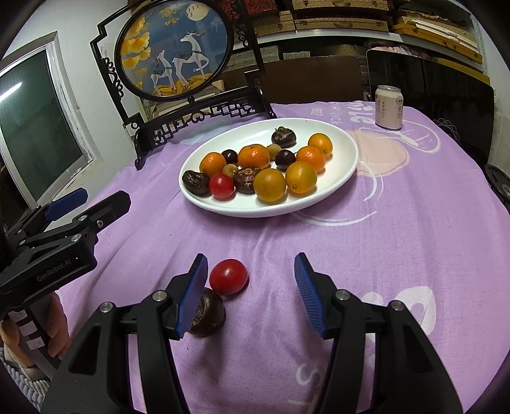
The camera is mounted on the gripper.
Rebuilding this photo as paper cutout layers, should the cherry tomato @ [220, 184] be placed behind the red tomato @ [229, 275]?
yes
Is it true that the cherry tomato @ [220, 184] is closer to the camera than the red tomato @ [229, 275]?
no
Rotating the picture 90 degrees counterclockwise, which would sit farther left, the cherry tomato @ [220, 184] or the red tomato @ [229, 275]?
the cherry tomato
